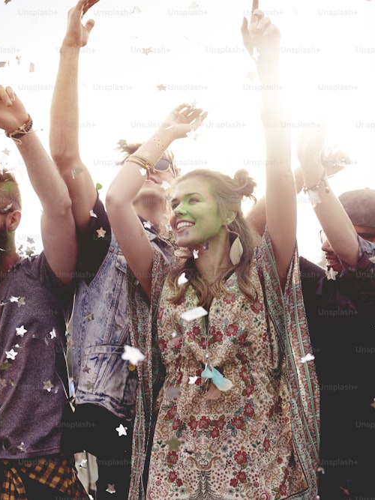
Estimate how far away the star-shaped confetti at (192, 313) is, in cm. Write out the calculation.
Opposite edges: (181, 319), (205, 309)
Real span ≈ 11.7 cm
Span in pixels = √((205 - 181)² + (319 - 309)²) = 26 px
Focal length ≈ 740 px
Depth = focal length × real span / span in pixels = 740 × 11.7 / 26 = 333.0 cm
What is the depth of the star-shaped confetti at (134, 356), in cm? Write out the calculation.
Opposite edges: (123, 350), (144, 359)
Real span ≈ 10.9 cm
Span in pixels = √((144 - 123)² + (359 - 350)²) = 23 px
Depth = focal length × real span / span in pixels = 740 × 10.9 / 23 = 350.7 cm
